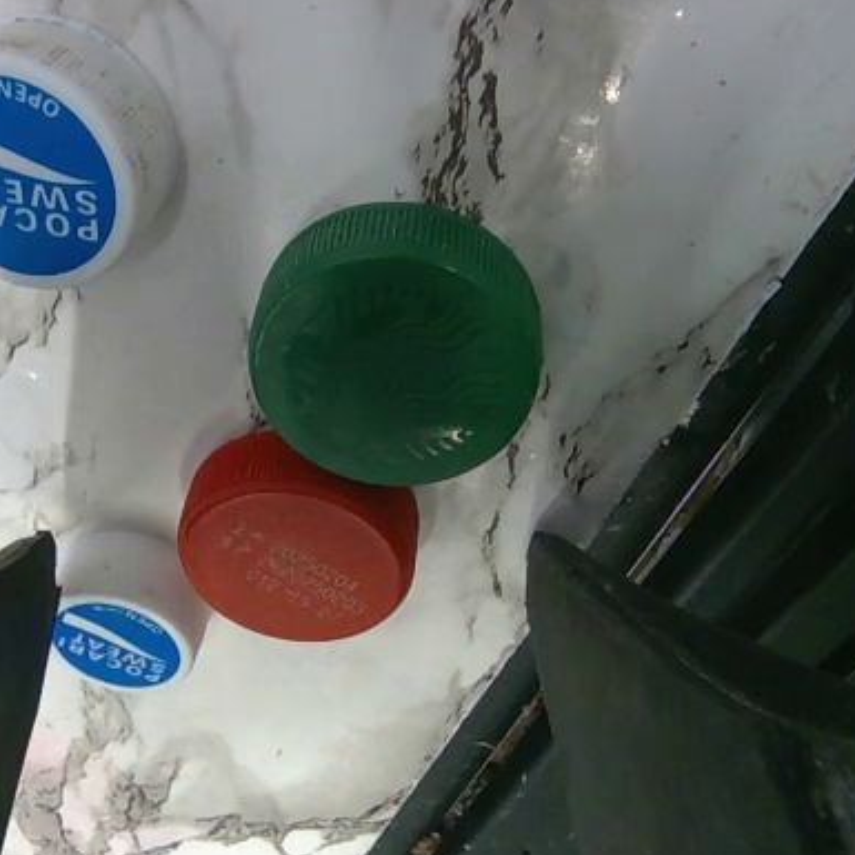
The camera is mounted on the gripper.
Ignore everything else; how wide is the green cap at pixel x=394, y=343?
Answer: 0.038 m
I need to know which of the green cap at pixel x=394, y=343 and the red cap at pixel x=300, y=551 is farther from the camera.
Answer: The red cap
